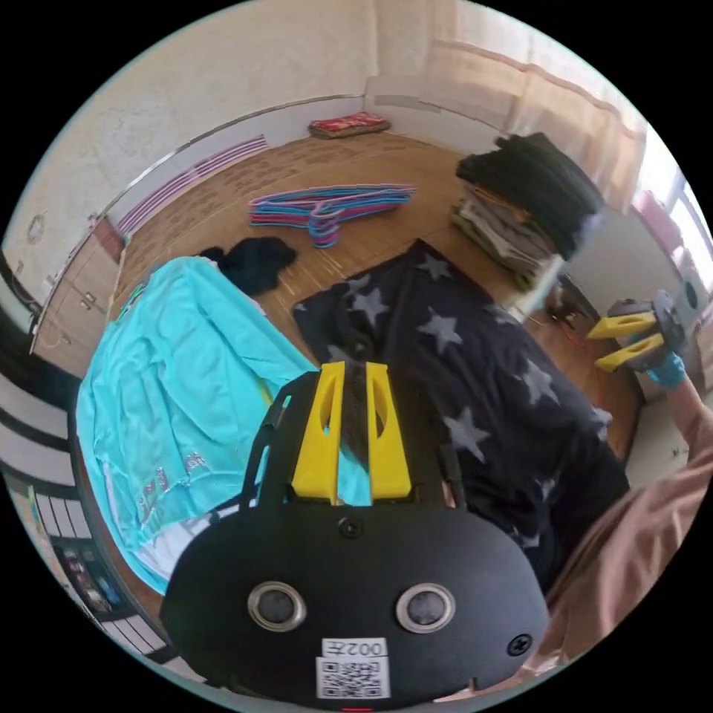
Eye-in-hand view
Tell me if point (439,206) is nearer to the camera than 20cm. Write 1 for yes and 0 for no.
0
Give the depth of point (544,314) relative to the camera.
~41.4cm.
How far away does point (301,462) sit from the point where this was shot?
~6.8cm.
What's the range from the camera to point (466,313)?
~34.7cm.
